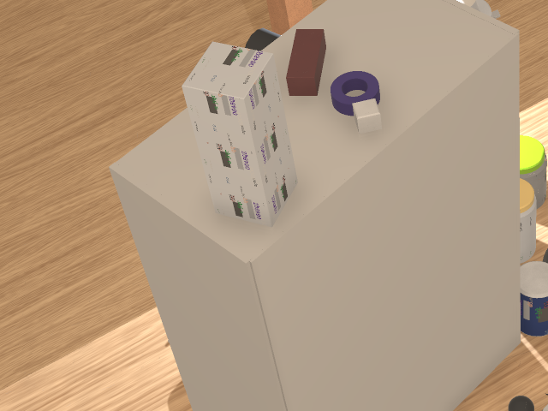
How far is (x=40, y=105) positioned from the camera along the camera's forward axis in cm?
385.0

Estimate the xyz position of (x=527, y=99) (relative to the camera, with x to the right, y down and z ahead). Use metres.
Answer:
(0.705, -0.294, 3.571)

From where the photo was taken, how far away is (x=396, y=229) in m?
1.61

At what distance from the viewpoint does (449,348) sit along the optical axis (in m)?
1.89

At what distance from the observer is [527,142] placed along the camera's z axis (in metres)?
2.21

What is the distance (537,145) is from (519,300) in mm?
334

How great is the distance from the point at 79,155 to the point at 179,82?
0.38 meters

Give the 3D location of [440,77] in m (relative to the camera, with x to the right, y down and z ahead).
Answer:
(0.203, -0.156, 1.564)

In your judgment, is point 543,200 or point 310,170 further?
point 543,200

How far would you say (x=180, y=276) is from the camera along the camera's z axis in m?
1.60

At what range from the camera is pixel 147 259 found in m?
1.65

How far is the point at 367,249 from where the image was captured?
5.182 feet

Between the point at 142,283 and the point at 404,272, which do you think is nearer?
the point at 404,272

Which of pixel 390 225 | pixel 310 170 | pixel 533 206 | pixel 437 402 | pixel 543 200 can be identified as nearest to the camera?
pixel 310 170

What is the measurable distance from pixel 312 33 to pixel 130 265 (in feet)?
6.09

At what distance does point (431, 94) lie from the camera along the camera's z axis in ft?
5.07

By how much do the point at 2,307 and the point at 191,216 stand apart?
6.502ft
